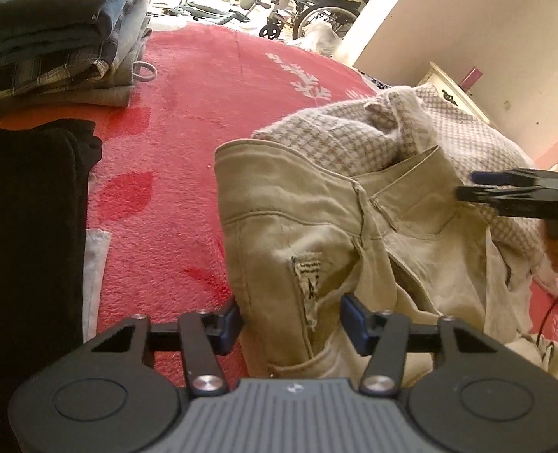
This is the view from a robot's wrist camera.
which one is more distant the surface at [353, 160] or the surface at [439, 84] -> The surface at [439, 84] is the farther one.
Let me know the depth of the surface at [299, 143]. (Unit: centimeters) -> About 28.8 cm.
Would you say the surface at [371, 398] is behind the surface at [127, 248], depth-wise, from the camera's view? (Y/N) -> N
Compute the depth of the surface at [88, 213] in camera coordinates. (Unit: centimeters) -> The camera is 16.9 cm from the surface at [88, 213].
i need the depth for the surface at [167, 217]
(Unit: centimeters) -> Maybe 19.7 cm.
